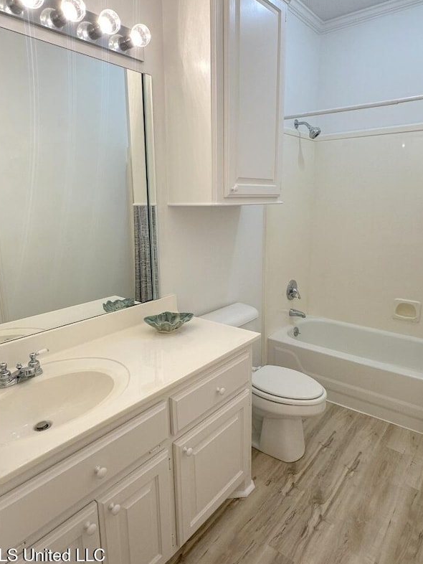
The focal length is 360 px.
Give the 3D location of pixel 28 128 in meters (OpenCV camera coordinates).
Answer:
(-0.64, -0.54, 1.26)

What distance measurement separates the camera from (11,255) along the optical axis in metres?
1.27

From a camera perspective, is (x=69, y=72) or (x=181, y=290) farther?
(x=181, y=290)

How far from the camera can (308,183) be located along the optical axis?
3.02 meters

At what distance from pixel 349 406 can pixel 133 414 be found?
6.25ft

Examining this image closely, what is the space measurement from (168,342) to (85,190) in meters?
0.71

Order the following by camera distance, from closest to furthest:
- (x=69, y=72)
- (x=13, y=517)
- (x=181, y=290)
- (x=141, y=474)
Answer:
1. (x=13, y=517)
2. (x=141, y=474)
3. (x=69, y=72)
4. (x=181, y=290)

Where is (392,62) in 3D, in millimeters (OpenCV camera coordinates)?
(1347, -1636, 2688)

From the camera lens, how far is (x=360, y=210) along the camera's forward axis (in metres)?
2.93

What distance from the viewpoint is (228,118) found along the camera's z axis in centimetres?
156

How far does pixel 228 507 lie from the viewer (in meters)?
1.72

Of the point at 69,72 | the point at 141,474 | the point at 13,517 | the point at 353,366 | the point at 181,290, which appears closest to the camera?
the point at 13,517

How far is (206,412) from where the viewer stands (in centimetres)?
140

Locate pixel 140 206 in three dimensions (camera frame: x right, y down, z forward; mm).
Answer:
(-329, -353, 1686)

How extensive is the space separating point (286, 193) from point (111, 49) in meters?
1.62

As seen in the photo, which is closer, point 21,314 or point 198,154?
point 21,314

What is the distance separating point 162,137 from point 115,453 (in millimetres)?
1346

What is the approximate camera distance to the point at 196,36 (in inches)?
58.7

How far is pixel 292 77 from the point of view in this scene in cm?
264

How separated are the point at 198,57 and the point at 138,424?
1.43 m

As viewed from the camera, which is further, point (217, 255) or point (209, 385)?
point (217, 255)

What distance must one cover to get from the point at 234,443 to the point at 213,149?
127cm

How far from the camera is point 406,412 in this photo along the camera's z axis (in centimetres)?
228
